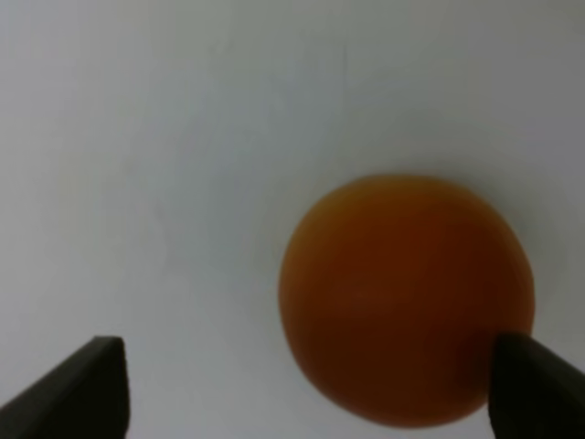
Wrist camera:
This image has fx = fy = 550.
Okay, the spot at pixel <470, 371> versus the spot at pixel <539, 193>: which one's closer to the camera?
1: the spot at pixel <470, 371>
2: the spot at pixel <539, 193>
1: the spot at pixel <470, 371>
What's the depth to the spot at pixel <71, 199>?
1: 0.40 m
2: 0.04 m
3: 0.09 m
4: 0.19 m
4: 0.19 m
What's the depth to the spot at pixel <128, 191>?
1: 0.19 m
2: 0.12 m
1: 0.19 m
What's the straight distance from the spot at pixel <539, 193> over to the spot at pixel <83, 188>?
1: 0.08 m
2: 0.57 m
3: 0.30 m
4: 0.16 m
4: 0.16 m
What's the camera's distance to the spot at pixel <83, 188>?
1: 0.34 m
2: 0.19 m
2: 0.19 m
